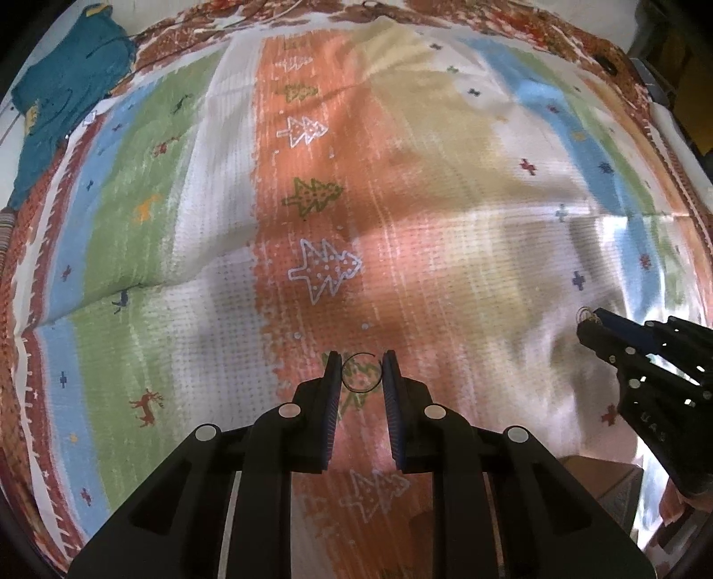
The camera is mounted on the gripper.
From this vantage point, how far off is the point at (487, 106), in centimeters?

21.7

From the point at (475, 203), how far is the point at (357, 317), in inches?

4.4

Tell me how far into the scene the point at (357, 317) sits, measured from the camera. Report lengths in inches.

6.2

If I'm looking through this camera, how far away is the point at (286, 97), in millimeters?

208

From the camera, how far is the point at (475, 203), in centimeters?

17.2

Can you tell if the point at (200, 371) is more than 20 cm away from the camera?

no

